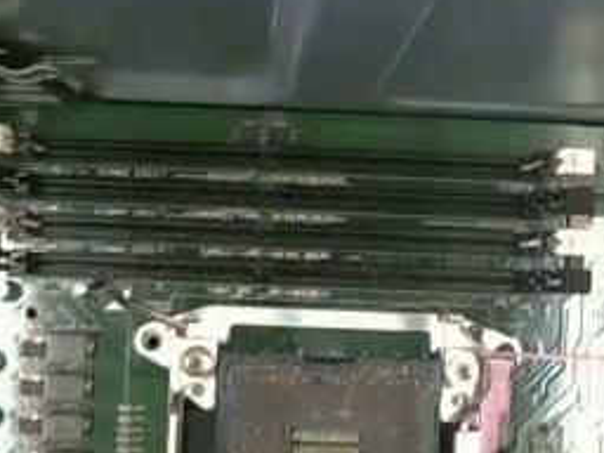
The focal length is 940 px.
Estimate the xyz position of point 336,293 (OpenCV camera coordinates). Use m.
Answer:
(0.009, 0.018, 0.251)

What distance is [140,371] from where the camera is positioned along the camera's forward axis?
24.7cm

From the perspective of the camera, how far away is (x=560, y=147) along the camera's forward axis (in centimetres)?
25.8

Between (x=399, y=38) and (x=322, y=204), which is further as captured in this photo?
(x=322, y=204)

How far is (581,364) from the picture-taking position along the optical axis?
25.5cm

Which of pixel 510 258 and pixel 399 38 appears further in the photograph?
pixel 510 258

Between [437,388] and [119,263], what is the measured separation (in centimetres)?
9.1

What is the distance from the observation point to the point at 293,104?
25.6 centimetres

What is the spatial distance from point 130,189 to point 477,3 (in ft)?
0.367

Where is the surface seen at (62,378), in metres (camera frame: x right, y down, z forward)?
(-0.062, 0.040, 0.239)

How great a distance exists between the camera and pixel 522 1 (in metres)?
0.175

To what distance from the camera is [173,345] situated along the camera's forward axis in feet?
0.808

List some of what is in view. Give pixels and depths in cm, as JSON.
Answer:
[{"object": "open socket", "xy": [333, 440], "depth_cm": 24.5}]

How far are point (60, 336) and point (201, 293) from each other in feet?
0.127

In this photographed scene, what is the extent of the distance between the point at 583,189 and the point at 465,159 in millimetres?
32

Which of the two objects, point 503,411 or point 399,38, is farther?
point 503,411

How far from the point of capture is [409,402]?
0.811ft

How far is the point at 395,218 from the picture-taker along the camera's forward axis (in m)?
0.254
